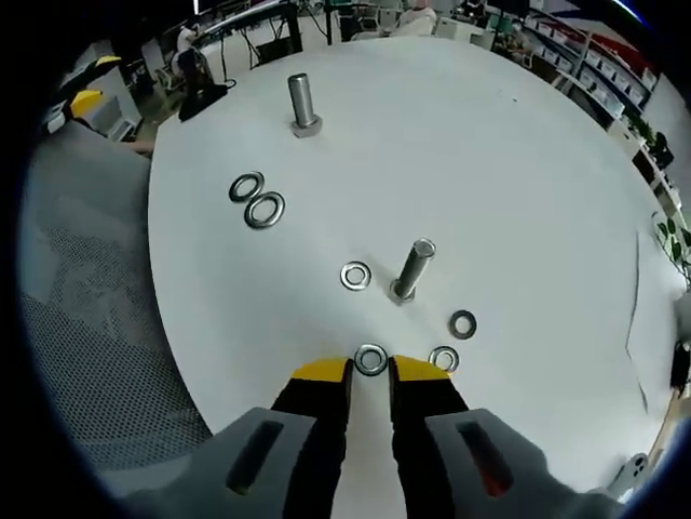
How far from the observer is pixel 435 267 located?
0.480 feet

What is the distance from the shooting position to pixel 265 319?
13.3 centimetres

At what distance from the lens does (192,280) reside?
0.145 metres

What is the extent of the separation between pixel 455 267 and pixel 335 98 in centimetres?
25.7

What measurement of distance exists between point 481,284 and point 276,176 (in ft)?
0.612

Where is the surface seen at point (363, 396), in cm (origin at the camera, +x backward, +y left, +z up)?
(-11.4, -0.1, -8.0)

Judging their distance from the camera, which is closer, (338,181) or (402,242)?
(402,242)

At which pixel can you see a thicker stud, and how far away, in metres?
(301, 105), 0.179 metres

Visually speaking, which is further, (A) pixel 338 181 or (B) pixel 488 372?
(A) pixel 338 181

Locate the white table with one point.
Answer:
(518, 173)

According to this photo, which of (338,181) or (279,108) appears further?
(279,108)

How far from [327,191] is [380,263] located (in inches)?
2.87

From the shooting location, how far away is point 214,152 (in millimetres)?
211

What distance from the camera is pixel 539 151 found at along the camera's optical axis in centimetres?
21.1

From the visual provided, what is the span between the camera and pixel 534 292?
13.6 cm

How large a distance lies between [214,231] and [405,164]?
0.175m

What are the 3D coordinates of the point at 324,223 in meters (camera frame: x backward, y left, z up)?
(-0.162, 0.027, 0.025)

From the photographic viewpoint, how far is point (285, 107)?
24.3cm

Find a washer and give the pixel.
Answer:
(370, 360)

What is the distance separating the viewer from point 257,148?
0.205 metres
